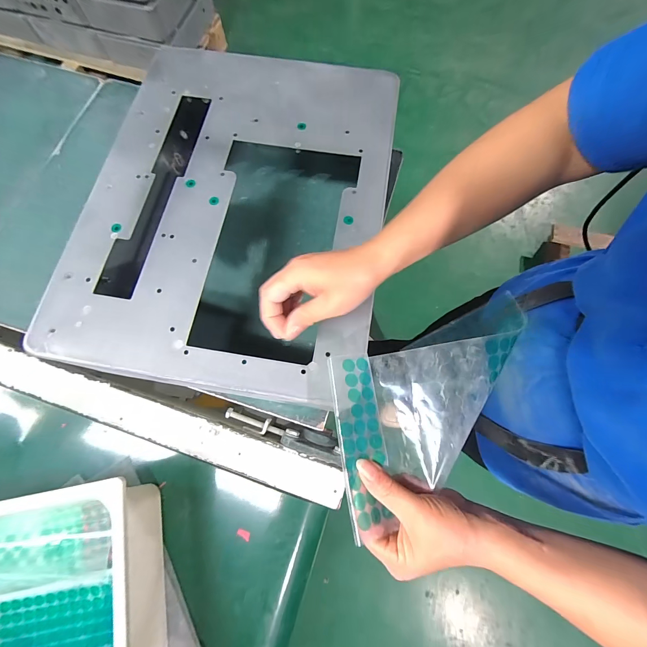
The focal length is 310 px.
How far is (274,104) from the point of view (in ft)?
1.350

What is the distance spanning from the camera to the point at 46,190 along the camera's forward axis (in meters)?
0.545

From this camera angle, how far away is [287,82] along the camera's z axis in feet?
1.373

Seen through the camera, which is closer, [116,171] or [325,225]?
[116,171]

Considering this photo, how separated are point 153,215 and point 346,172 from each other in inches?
12.85

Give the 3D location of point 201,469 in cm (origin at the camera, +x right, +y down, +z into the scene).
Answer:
(-15.6, 18.6, 40.1)

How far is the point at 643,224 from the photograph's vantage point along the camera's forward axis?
0.732 feet

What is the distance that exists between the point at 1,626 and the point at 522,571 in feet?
1.744

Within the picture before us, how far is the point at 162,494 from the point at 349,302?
352mm

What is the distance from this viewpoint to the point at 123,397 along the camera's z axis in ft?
1.384

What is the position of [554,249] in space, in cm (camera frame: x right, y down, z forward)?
(91.9, -29.4, 125.4)

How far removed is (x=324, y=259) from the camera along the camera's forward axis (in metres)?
0.254

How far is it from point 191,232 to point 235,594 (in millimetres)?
422

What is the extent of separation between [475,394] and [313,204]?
0.395 metres

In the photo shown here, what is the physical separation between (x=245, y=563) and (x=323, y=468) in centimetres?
14.2

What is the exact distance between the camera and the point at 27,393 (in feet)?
1.407

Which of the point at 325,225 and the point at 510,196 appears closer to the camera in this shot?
the point at 510,196

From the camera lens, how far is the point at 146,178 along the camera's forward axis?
1.252 feet

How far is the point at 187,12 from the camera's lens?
135.9 centimetres

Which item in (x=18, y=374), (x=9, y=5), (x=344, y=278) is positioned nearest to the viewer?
(x=344, y=278)

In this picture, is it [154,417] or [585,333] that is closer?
[585,333]

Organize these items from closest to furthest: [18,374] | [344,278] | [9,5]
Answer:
1. [344,278]
2. [18,374]
3. [9,5]

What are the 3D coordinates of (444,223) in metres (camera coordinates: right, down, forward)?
(0.102, -0.084, 0.265)
